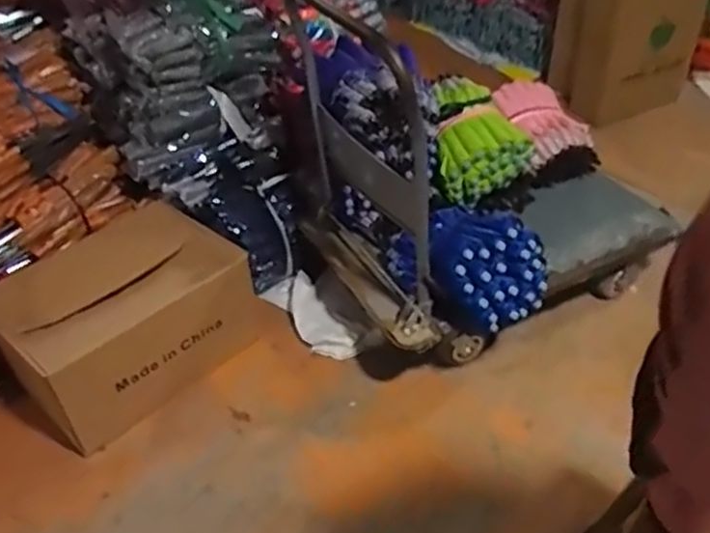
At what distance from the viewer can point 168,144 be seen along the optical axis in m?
1.82

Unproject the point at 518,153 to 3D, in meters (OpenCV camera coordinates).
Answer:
(0.410, -0.284, 1.731)

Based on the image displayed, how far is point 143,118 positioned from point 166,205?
0.815ft

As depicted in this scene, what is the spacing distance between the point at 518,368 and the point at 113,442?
39.70 inches

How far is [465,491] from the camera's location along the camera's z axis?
1472 millimetres

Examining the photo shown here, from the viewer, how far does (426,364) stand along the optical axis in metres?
1.76

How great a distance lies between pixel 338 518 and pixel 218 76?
1.17 m

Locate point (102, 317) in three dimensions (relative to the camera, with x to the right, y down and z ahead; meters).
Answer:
(-0.595, 0.119, 1.610)

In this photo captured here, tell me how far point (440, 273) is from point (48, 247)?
3.496ft

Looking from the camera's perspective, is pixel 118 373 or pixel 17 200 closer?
pixel 118 373

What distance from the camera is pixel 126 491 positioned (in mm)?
1531

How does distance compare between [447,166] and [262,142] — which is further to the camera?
[262,142]

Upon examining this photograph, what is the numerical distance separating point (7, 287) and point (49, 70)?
62.0cm

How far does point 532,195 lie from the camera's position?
1.90 meters

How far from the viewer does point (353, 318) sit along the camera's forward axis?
6.336 feet

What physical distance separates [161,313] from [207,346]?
17.7cm

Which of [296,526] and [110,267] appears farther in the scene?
[110,267]

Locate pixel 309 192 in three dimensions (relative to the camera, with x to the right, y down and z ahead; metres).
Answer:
(-0.127, -0.205, 1.912)

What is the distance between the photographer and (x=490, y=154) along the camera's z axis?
1.68 m

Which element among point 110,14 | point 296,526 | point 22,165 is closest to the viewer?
point 296,526

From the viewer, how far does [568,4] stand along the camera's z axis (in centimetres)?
250.7

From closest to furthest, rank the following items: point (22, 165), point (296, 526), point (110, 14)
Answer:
point (296, 526) → point (110, 14) → point (22, 165)

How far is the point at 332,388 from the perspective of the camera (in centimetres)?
172.4
